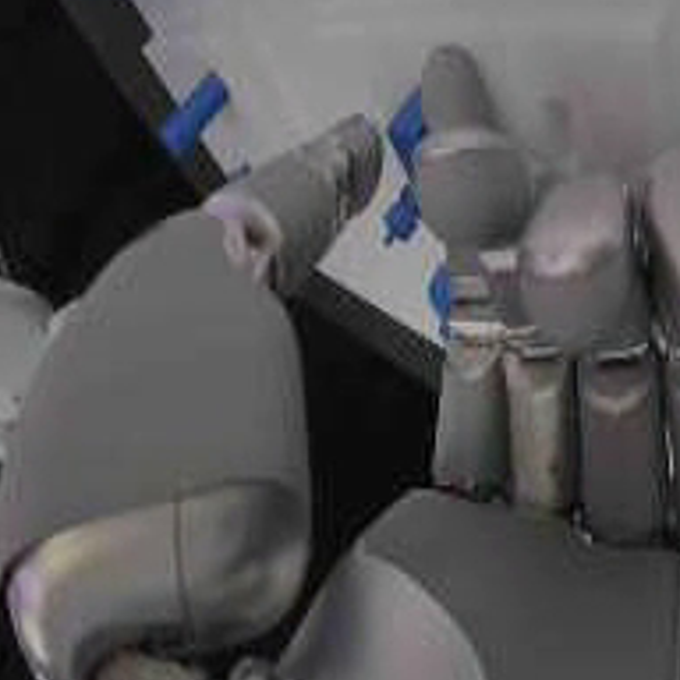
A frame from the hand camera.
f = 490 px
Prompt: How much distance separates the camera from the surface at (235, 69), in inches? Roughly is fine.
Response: Roughly 8 in

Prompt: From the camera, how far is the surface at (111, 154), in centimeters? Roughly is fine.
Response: Roughly 65 cm

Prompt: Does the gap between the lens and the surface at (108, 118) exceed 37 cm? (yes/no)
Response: Yes

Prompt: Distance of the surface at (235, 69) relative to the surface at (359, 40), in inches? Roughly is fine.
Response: Roughly 4 in

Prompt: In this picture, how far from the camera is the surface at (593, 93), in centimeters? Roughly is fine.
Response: Roughly 9 cm

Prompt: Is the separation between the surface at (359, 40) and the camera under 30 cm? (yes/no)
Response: Yes

